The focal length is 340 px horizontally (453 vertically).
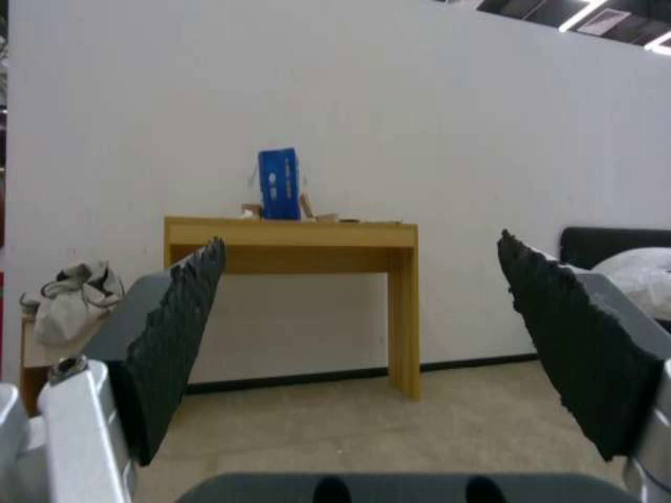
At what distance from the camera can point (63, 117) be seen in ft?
6.451

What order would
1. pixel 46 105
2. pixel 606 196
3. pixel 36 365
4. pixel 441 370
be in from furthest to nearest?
pixel 606 196 > pixel 441 370 > pixel 46 105 > pixel 36 365

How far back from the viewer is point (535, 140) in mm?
2770

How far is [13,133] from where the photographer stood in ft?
6.259

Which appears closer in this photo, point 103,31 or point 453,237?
point 103,31

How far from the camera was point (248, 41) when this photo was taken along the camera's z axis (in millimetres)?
2228

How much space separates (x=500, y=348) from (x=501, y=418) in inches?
37.67

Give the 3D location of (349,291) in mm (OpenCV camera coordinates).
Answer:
(86, 206, 2339)

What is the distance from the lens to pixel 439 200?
2534 mm

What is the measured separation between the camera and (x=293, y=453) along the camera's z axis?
1429 millimetres

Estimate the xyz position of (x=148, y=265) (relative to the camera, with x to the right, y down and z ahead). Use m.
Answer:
(-1.133, 0.061, 2.043)

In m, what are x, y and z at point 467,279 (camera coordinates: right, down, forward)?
(0.988, 0.159, 2.557)

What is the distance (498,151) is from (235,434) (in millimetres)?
2407

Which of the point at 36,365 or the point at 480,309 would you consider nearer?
the point at 36,365

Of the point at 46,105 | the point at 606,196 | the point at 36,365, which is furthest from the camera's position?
the point at 606,196

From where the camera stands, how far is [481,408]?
6.028 ft

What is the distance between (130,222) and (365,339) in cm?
158.8

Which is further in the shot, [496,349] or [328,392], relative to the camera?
[496,349]

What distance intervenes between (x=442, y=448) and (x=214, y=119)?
190.7 centimetres

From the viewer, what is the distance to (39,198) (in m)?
1.928

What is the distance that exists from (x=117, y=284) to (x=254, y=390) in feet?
3.004

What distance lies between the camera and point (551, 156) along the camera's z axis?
2.806 metres

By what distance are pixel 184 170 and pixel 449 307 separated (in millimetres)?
1951
